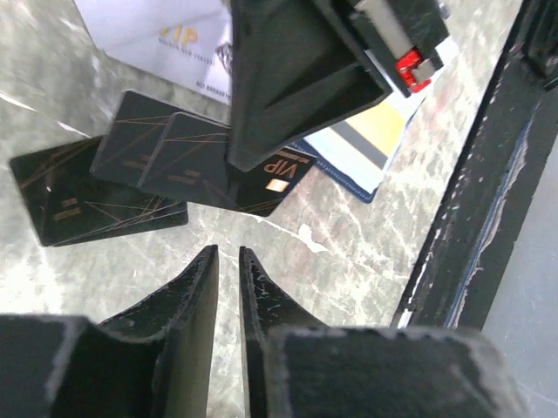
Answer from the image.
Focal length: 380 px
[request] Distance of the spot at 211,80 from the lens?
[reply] 24.7 cm
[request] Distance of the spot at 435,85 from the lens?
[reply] 35.1 cm
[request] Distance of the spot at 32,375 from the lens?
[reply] 2.9 cm
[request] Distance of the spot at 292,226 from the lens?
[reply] 29.4 cm
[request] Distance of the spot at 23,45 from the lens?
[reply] 19.4 cm
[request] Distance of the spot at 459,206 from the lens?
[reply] 38.6 cm
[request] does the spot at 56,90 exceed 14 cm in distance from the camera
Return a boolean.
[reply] true
